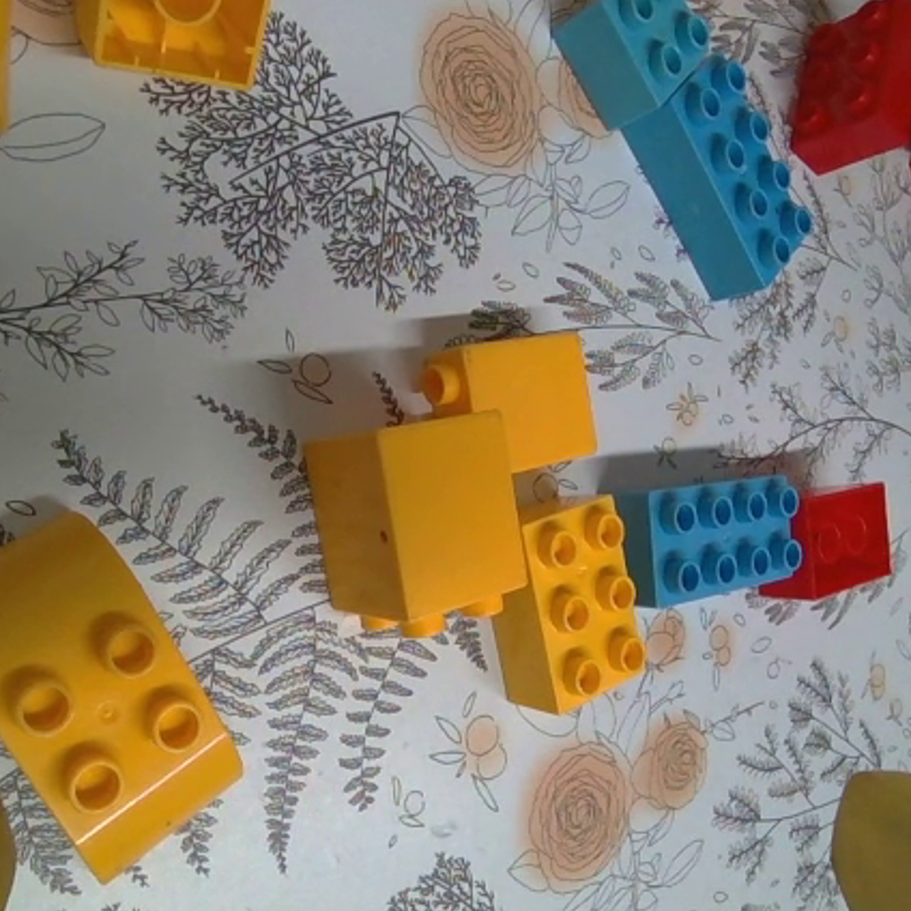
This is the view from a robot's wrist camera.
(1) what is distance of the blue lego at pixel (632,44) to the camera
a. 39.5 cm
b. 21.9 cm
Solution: b
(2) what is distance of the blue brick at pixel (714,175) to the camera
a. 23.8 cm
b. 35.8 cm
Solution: a
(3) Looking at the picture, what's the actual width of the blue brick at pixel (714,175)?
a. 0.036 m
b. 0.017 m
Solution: a
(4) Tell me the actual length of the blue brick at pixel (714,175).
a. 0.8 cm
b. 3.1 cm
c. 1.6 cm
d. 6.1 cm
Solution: d
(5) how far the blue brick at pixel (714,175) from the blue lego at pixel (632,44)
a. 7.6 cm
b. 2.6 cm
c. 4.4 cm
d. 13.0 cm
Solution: c
